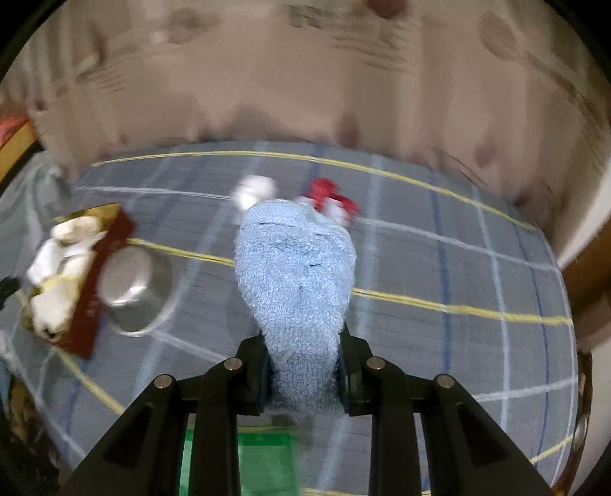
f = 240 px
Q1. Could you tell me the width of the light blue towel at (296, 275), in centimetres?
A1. 4.5

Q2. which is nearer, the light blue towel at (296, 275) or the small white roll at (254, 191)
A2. light blue towel

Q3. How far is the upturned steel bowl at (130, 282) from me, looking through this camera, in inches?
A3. 8.2

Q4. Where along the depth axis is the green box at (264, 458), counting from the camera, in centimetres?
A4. 11.4

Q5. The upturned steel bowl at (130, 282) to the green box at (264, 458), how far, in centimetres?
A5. 21.8

